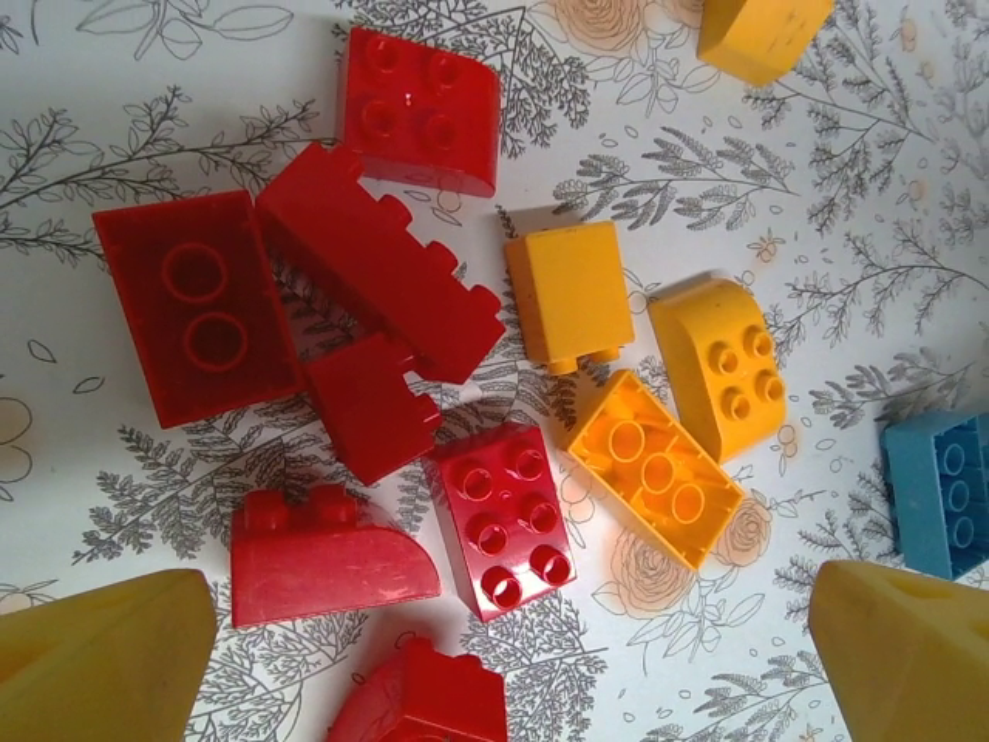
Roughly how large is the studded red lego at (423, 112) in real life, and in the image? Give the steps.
Physical size ~ 4.4 cm
Opposite edges: (338, 97), (498, 126)
Size in the image = sqrt((498 - 338)**2 + (126 - 97)**2) = 163 px
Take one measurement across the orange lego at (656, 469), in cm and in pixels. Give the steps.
Physical size ~ 3.0 cm
Opposite edges: (623, 503), (690, 437)
Size in the image = sqrt((690 - 623)**2 + (503 - 437)**2) = 94 px
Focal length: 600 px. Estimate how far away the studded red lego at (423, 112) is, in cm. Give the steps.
Distance = focal length * physical size / size in the image = 600 * 4.4 / 163 = 16.2 cm
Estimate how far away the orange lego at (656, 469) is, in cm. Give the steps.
Distance = focal length * physical size / size in the image = 600 * 3.0 / 94 = 19.1 cm
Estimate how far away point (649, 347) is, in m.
0.210
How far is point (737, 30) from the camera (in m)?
0.202
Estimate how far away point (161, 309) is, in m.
0.132
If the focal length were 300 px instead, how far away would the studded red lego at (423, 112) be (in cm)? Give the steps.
Distance = focal length * physical size / size in the image = 300 * 4.4 / 163 = 8.1 cm
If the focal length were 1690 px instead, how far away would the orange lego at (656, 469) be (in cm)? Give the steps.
Distance = focal length * physical size / size in the image = 1690 * 3.0 / 94 = 53.9 cm
